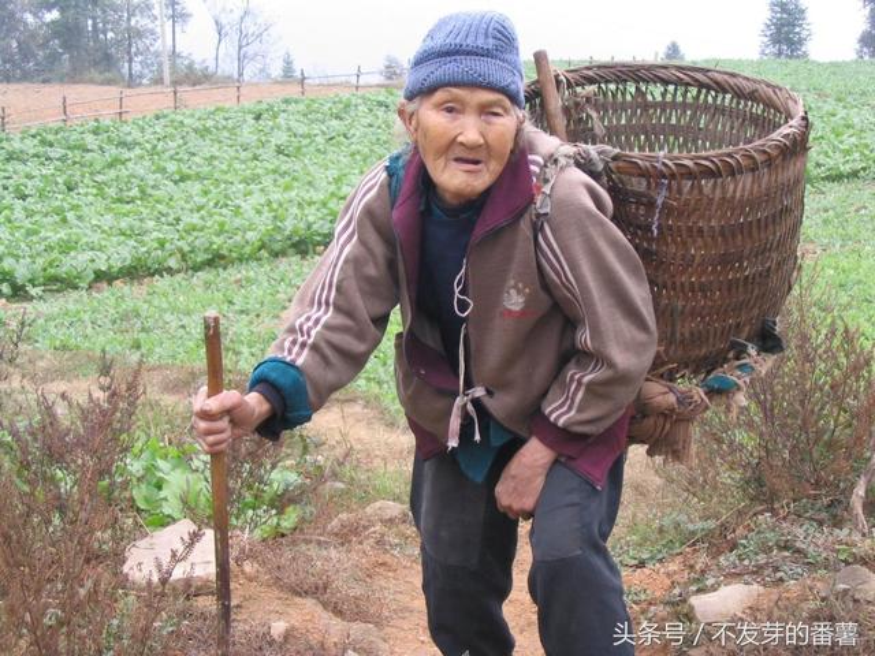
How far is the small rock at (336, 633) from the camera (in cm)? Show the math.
Edge pixels: (333, 616), (334, 655)
Real span ~ 12.8 cm
Apparent span = sqrt((334 - 333)**2 + (655 - 616)**2) = 39 px
Focal length ~ 1190 px
Distance = focal length * real span / apparent span = 1190 * 12.8 / 39 = 390.6 cm
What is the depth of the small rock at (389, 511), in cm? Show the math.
Edge pixels: (364, 512), (409, 512)
Real span ~ 19.2 cm
Apparent span = 409 - 364 = 45 px
Distance = focal length * real span / apparent span = 1190 * 19.2 / 45 = 507.7 cm
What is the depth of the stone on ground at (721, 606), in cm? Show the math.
Edge pixels: (692, 614), (764, 590)
Real span ~ 23.0 cm
Apparent span = sqrt((764 - 692)**2 + (614 - 590)**2) = 76 px
Distance = focal length * real span / apparent span = 1190 * 23.0 / 76 = 360.1 cm
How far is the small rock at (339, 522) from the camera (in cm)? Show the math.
Edge pixels: (328, 524), (355, 524)
Real span ~ 11.2 cm
Apparent span = 355 - 328 = 27 px
Distance = focal length * real span / apparent span = 1190 * 11.2 / 27 = 493.6 cm
